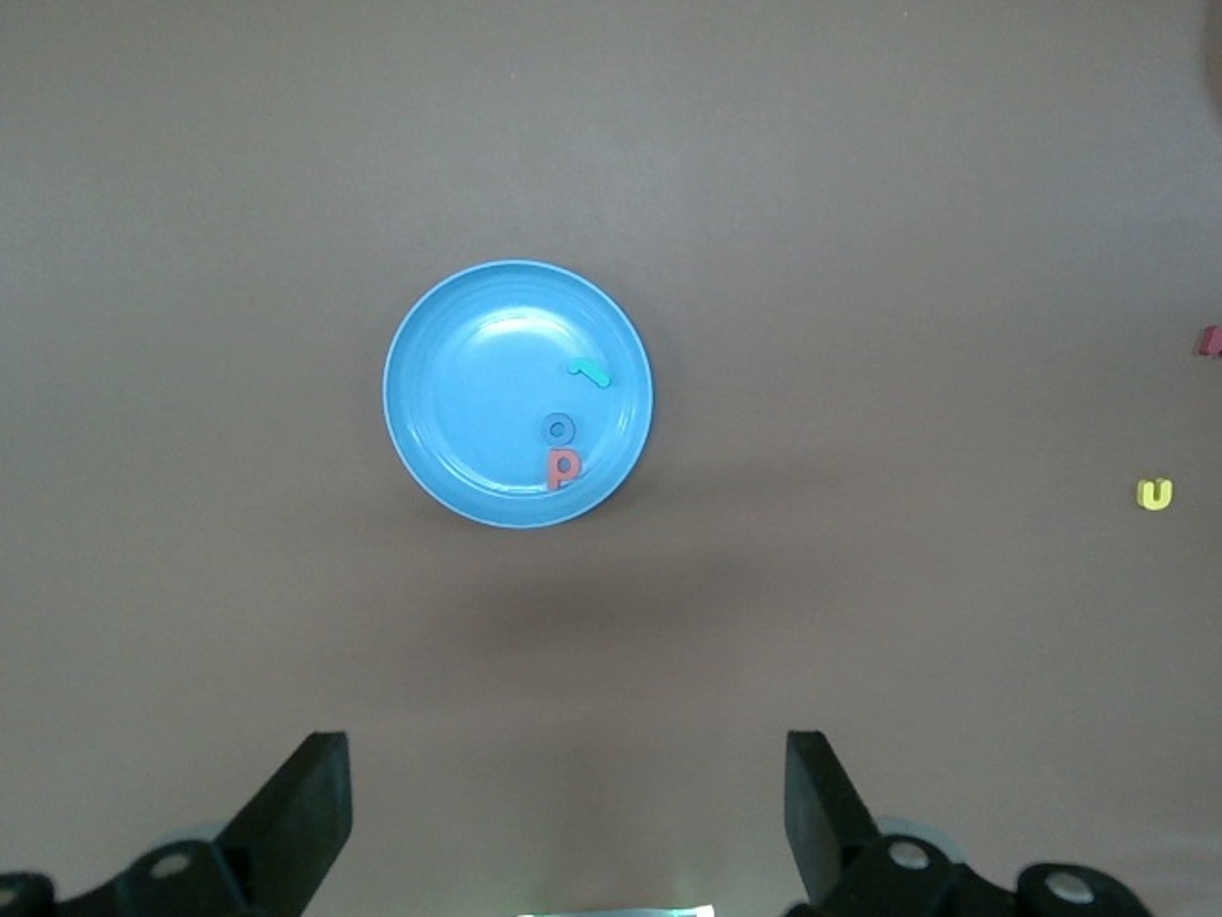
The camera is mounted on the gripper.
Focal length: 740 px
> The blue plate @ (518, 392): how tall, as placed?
0.020 metres
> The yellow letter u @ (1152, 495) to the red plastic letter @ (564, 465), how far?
0.477 metres
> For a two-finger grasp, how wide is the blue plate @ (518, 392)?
0.196 metres
